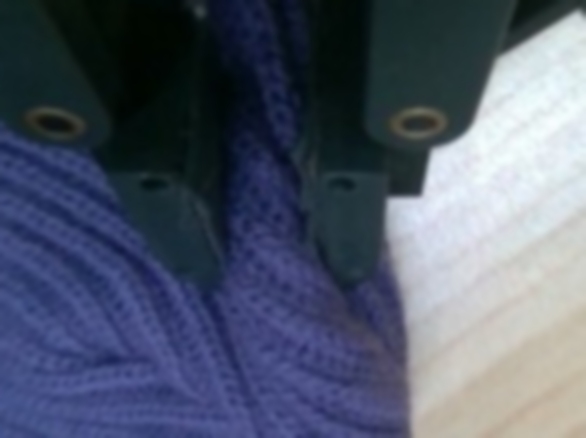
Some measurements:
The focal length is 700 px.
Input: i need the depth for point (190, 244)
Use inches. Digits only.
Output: 3.6
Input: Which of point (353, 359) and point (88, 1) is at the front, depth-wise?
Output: point (88, 1)
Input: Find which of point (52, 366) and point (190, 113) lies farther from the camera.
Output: point (52, 366)
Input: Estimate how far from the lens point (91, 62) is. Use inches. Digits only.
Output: 2.7
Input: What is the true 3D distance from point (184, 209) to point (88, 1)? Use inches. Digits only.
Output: 1.0
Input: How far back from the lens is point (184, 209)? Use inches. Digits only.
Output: 3.3
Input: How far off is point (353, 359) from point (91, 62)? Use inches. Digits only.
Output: 2.3
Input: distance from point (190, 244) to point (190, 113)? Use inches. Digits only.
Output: 0.7
